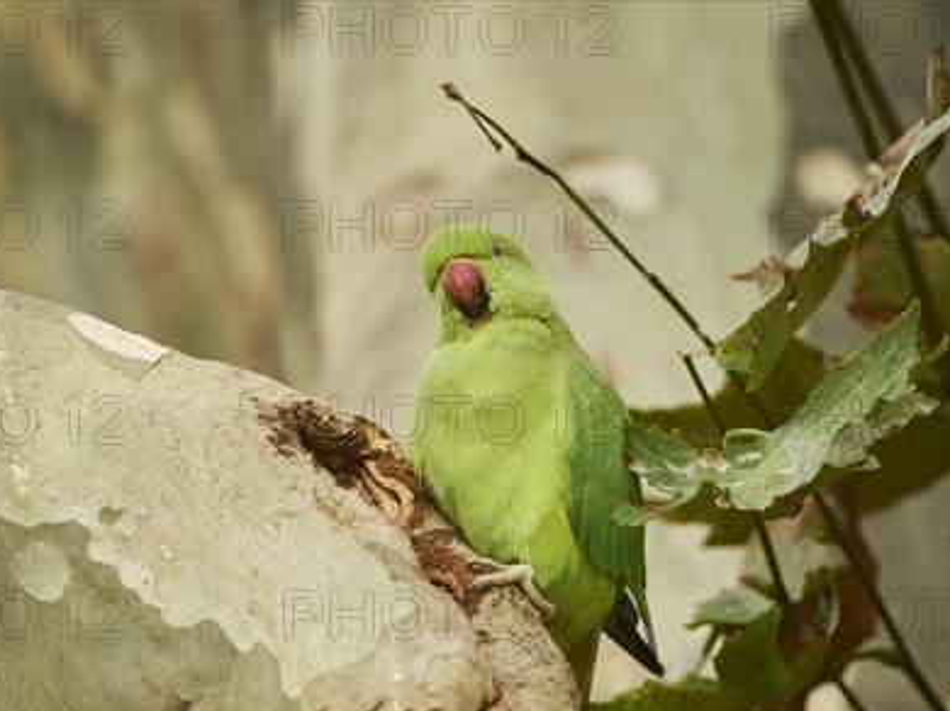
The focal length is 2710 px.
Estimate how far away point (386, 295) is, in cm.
126.9
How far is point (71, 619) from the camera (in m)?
0.77
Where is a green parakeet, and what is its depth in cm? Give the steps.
Position in the image: (529, 449)
Endpoints: (446, 230), (588, 687)
Apparent size = √((588 − 446)² + (687 − 230)²) = 479 px
True size ≈ 16.2 cm
Depth = focal length × true size ÷ apparent size = 2710 × 16.2 ÷ 479 = 91.7 cm
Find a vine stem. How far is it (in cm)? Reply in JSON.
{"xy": [778, 580], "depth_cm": 89.3}
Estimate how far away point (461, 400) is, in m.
0.92
